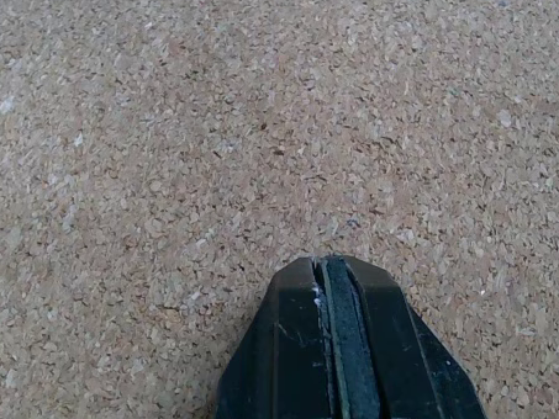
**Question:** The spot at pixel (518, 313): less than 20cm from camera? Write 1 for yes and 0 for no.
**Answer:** 1

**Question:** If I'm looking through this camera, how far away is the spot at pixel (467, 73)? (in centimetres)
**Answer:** approximately 12.5cm

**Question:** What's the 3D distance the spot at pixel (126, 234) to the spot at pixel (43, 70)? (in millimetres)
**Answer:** approximately 56mm

